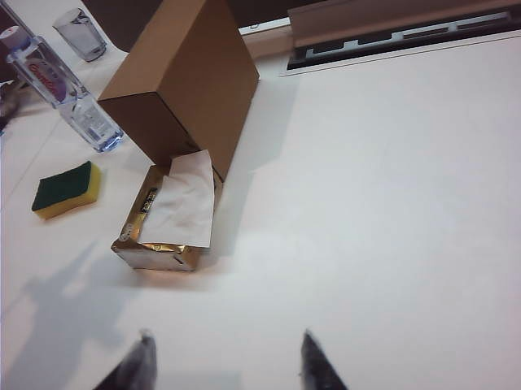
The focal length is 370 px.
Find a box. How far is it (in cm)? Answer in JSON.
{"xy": [180, 93], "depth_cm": 44.9}
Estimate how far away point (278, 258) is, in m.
0.441
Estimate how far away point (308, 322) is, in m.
0.386
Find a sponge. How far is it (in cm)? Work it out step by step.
Position in the image: (73, 188)
Endpoints: (32, 204), (100, 177)
Span in the image = √((100 - 32)² + (204 - 177)²) = 73 px
Actual span ≈ 11.7 cm
Depth = focal length × actual span / span in the image = 370 × 11.7 / 73 = 59.3 cm
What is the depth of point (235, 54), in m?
0.580
